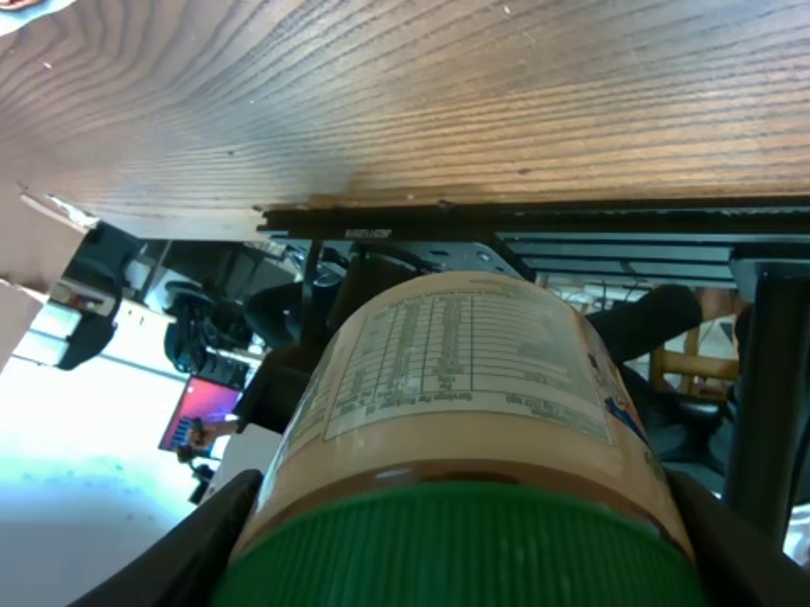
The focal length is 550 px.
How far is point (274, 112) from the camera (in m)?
0.308
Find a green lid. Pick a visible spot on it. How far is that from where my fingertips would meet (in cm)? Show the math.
Where the fingertips would meet: at (479, 501), depth: about 9.5 cm
Green lid: at (473, 545), depth: about 5.6 cm
Forward = object depth - fingertip depth = 5.6 - 9.5 = -3.9 cm
Right of the fingertips: about -0.1 cm
Down from the fingertips: about -1.0 cm
Straight-line distance = sqrt(forward^2 + right^2 + down^2) = sqrt((-3.9)^2 + (-0.1)^2 + (-1.0)^2) = 4.0 cm
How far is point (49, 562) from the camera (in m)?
3.387
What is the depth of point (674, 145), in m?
0.228
